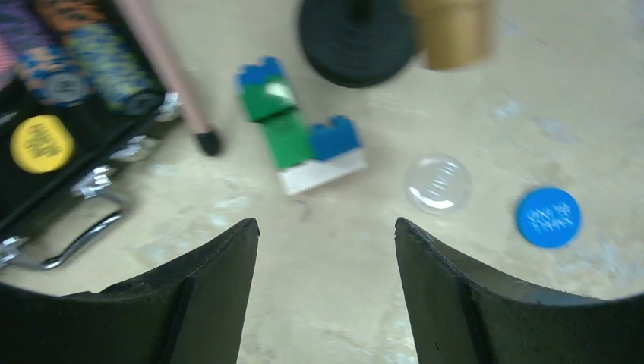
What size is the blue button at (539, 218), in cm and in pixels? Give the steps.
Actual size: about 5.2 cm
Edges: (516, 218), (581, 218)
Size in the image = 581 - 516 = 65 px
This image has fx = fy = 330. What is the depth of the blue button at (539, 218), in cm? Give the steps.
Distance = focal length * actual size / size in the image = 330 * 5.2 / 65 = 26.4 cm
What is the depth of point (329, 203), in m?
0.28
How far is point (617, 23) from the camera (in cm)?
27.1
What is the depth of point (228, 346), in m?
0.11
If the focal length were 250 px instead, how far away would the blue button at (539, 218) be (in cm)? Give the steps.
Distance = focal length * actual size / size in the image = 250 * 5.2 / 65 = 20.0 cm
